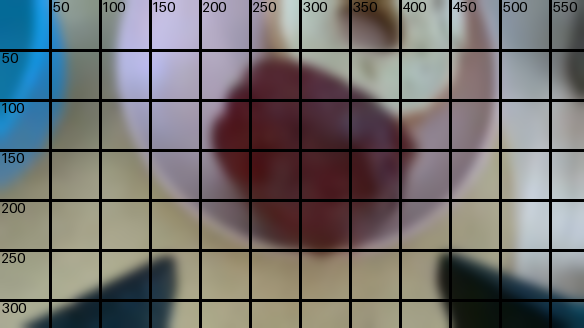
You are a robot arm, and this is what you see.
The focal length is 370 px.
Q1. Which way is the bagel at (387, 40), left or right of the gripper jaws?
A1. Right.

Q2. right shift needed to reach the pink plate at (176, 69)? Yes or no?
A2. No.

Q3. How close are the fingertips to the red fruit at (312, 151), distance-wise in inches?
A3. About 1.6 in.

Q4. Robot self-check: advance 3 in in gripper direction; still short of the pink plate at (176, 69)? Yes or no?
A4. Yes.

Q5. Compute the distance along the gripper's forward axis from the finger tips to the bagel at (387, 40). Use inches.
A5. About 4.9 in.

